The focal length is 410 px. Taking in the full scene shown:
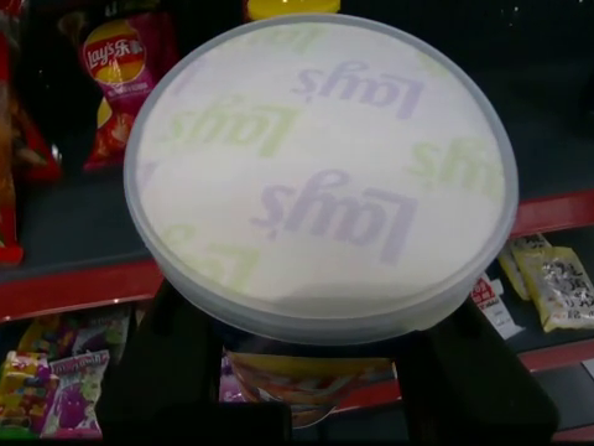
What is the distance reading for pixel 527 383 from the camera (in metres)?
0.076

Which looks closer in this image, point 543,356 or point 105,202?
point 105,202

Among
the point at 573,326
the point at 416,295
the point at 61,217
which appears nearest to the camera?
the point at 416,295

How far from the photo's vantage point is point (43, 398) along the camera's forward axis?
0.675 meters

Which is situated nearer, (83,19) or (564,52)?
(83,19)

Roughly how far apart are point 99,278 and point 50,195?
0.554 ft

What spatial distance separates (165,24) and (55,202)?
25.9cm

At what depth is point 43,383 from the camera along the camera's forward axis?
69.1cm

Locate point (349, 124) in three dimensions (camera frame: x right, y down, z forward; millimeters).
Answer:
(11, -21, 89)

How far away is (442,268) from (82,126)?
0.601 m

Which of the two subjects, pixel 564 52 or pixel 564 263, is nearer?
pixel 564 52

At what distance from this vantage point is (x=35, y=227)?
1.397ft

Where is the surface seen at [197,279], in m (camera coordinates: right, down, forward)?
(-0.018, 0.010, 0.071)

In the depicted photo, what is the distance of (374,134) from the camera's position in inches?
3.48

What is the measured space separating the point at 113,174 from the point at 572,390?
4.077 ft

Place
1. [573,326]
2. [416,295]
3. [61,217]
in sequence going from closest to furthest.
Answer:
[416,295] → [61,217] → [573,326]

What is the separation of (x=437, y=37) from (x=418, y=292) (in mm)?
653

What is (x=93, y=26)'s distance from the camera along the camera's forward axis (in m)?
0.472

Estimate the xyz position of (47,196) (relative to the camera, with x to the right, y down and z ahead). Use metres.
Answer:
(-0.301, -0.032, 0.468)

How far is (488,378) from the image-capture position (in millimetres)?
77

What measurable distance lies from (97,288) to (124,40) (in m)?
0.291

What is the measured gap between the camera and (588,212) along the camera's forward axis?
1.468 ft

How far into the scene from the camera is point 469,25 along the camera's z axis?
2.050 ft
